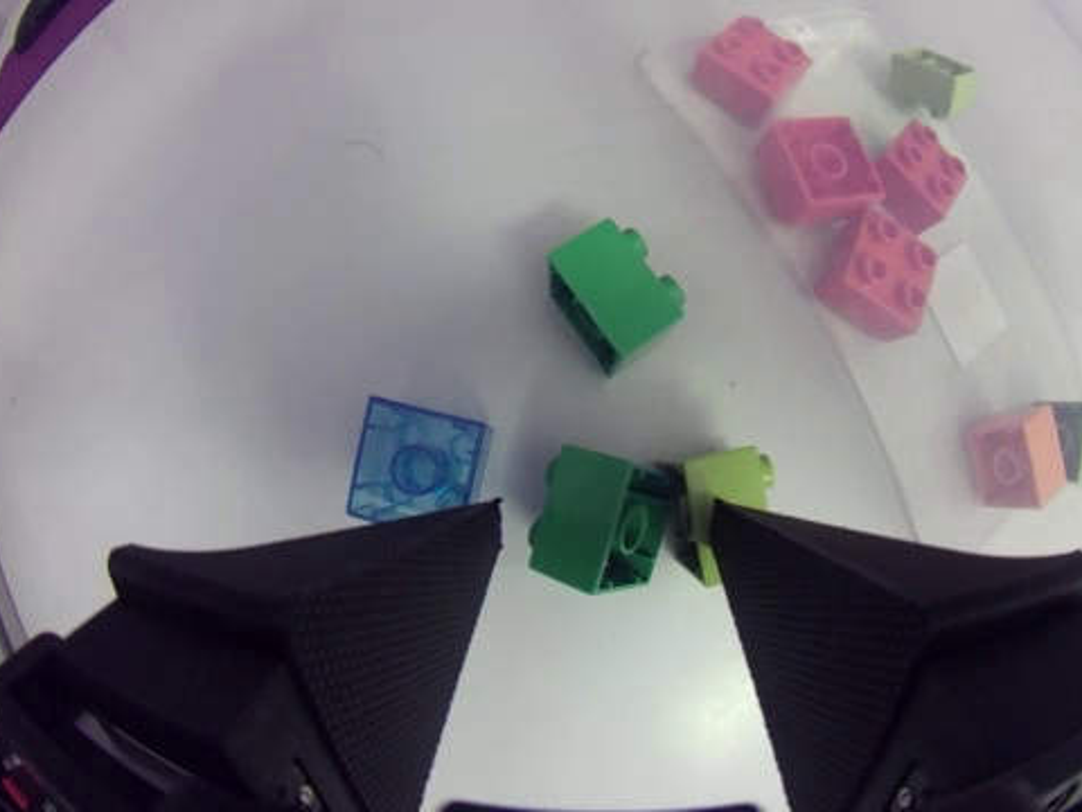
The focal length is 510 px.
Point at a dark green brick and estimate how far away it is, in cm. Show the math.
Pixel: (616, 294)
Edges: (571, 238), (651, 341)
Apparent size = √((651 − 571)² + (341 − 238)²) = 130 px
Actual size ≈ 3.2 cm
Distance from the camera = focal length × actual size / apparent size = 510 × 3.2 / 130 = 12.6 cm
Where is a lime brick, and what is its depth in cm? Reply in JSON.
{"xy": [729, 483], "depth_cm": 11.7}
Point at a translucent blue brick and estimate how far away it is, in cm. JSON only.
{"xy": [418, 461], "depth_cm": 12.1}
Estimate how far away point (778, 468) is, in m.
0.151
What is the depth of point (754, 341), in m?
0.156
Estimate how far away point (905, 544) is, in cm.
7.0
